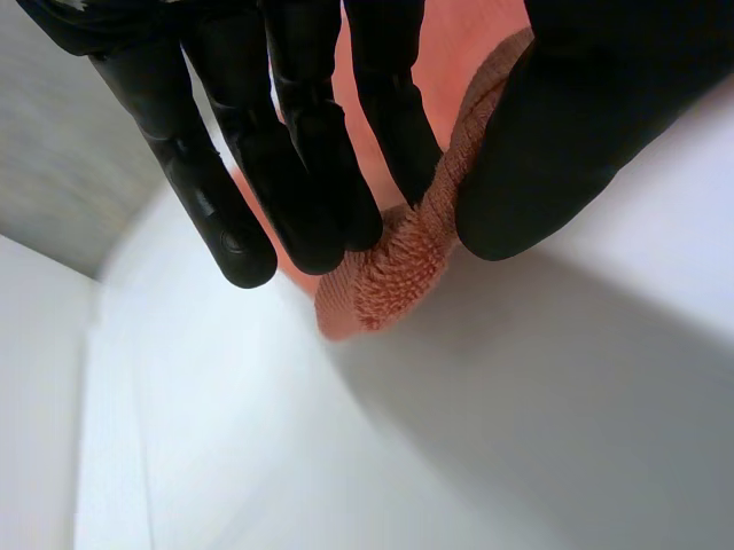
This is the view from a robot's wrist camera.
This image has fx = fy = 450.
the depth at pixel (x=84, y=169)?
21.5 inches
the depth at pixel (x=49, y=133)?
20.2 inches
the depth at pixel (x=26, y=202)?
21.0 inches
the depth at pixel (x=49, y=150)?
20.5 inches
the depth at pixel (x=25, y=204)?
21.0 inches
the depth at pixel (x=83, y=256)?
23.2 inches
